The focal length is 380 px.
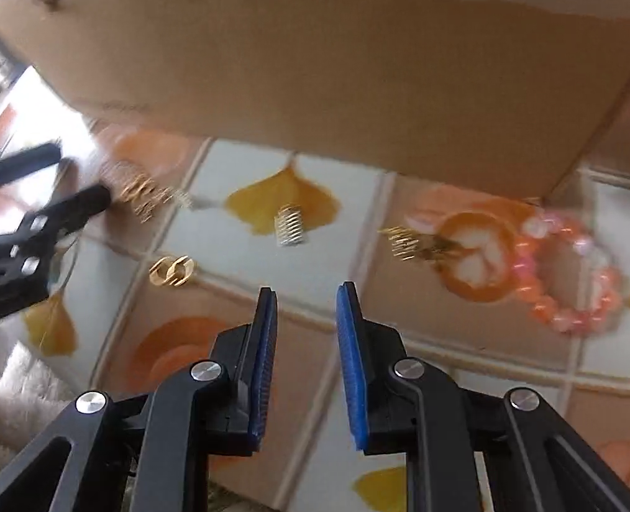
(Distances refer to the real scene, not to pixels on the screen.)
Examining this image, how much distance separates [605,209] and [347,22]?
147 millimetres

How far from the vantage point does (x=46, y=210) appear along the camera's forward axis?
0.149 meters

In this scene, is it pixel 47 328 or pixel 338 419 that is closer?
pixel 338 419

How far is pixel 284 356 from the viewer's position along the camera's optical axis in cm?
14.9

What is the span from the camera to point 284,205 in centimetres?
17.2

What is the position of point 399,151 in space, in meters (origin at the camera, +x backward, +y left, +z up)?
(-0.150, -0.035, 0.042)

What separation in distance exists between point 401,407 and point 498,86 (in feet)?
0.307

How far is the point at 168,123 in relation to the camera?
0.618 ft

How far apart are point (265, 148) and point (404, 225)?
7.9 centimetres

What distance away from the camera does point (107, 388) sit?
0.153 m

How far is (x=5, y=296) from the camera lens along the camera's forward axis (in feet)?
0.380

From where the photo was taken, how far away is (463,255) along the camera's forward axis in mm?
152

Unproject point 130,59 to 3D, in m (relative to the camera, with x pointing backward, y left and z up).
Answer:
(-0.138, 0.082, 0.085)

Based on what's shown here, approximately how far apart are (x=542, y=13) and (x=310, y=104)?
0.092 m

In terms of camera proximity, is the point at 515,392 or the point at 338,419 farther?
the point at 338,419

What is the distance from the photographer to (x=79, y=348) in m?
0.161

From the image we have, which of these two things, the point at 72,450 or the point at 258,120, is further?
the point at 258,120
